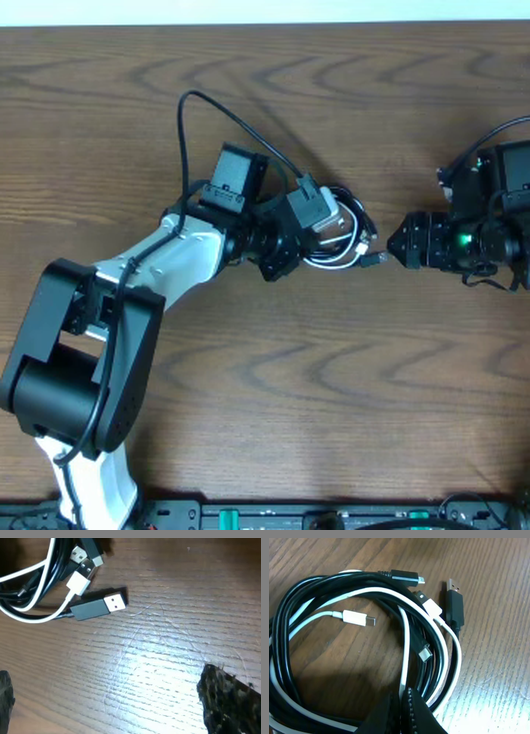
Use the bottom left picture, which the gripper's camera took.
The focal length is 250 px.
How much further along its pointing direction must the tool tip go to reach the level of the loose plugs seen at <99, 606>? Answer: Around 8.5 cm
